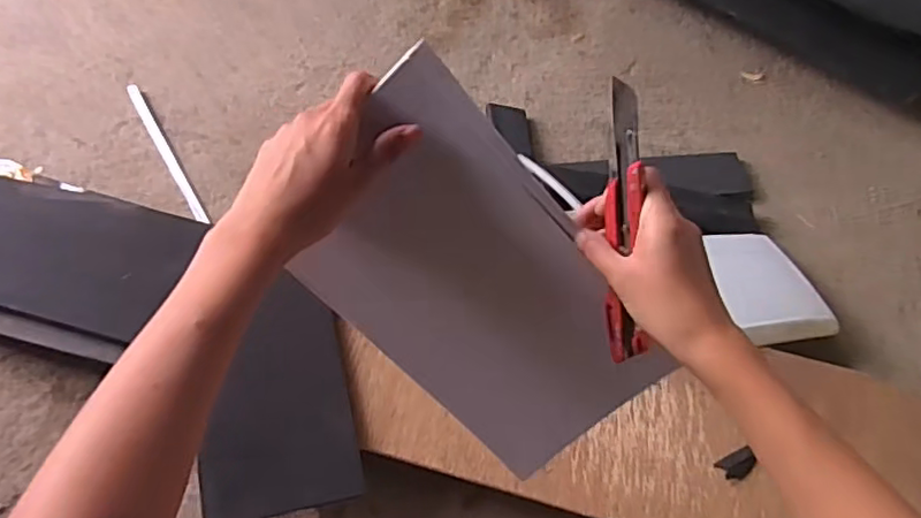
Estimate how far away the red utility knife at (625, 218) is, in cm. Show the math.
Edges: (619, 78), (626, 359)
Real span across the view: about 17.4 cm
Span in the image = sqrt((626 - 619)^2 + (359 - 78)^2) = 281 px
Focal length: about 680 px
Distance from the camera = focal length * real span / span in the image = 680 * 17.4 / 281 = 42.1 cm
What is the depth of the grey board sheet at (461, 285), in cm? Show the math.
Edges: (375, 85), (630, 400)
Real span across the view: about 27.8 cm
Span in the image = sqrt((630 - 375)^2 + (400 - 85)^2) = 405 px
Distance from the camera = focal length * real span / span in the image = 680 * 27.8 / 405 = 46.7 cm
